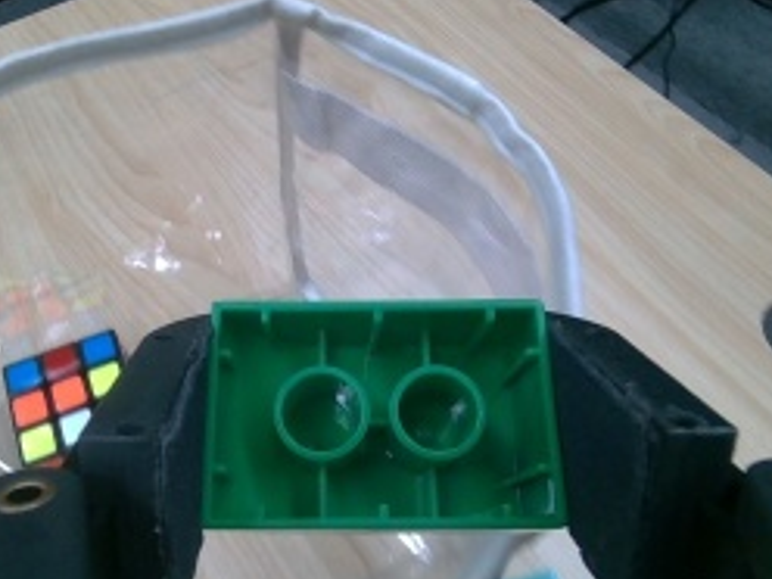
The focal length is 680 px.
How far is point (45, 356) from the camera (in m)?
0.325
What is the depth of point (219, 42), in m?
0.220
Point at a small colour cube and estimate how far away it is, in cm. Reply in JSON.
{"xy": [57, 381], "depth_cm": 31.8}
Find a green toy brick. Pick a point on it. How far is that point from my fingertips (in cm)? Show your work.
Where the fingertips would meet: at (372, 358), depth ≈ 11.2 cm
Green toy brick: at (381, 421), depth ≈ 9.5 cm
Forward = object depth − fingertip depth = 9.5 − 11.2 = -1.7 cm
Right of the fingertips ≈ 0.0 cm
Down from the fingertips ≈ 0.8 cm
Total distance = √(forward² + right² + down²) = √((-1.7)² + 0.0² + 0.8²) = 1.9 cm
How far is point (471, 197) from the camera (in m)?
0.240
